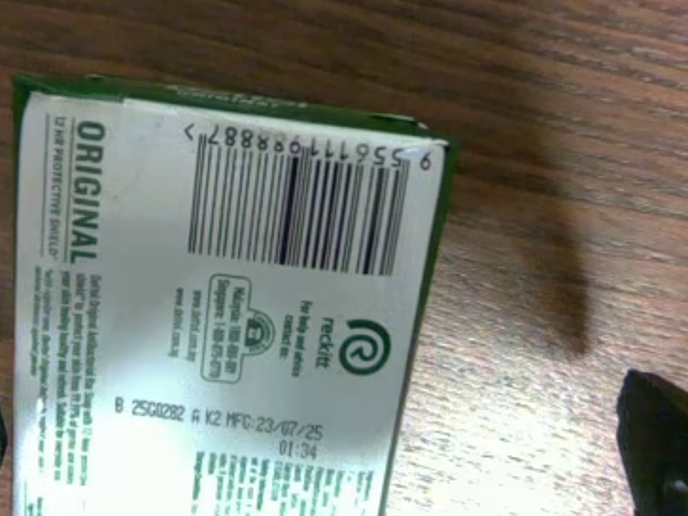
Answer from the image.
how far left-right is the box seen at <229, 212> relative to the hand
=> left by 0.8 cm
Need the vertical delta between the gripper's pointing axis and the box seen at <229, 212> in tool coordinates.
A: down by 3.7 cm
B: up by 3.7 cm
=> B: up by 3.7 cm
